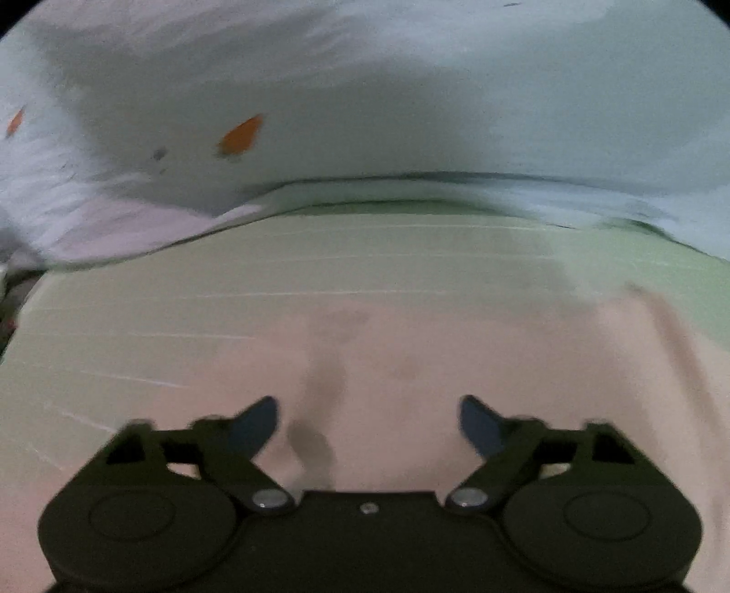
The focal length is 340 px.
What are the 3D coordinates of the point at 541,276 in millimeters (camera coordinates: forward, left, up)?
(245, -134, 32)

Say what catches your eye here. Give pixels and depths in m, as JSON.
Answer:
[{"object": "pink cloth", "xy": [410, 356], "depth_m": 0.203}, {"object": "pale garment", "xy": [365, 113], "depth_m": 0.246}, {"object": "mat", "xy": [183, 274], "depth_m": 0.295}]

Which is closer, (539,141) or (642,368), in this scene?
(642,368)

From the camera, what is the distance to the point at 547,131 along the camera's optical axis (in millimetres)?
240

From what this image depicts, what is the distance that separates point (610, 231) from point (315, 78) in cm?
32.0

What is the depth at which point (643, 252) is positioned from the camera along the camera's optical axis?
259mm

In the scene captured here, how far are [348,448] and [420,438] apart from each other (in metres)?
0.037

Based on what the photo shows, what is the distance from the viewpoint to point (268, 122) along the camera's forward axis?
9.91 inches

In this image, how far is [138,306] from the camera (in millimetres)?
270

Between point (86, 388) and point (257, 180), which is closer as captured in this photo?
point (86, 388)

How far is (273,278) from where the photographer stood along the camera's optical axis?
0.892 ft

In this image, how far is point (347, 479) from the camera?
0.153 m

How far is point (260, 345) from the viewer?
0.726 feet

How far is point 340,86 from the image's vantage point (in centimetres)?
22.6

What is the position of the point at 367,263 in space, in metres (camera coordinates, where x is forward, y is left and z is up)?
(0.274, 0.005, 0.043)

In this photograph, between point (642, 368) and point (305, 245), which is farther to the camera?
point (305, 245)

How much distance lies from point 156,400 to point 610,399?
0.960 ft

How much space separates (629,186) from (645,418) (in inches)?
9.98
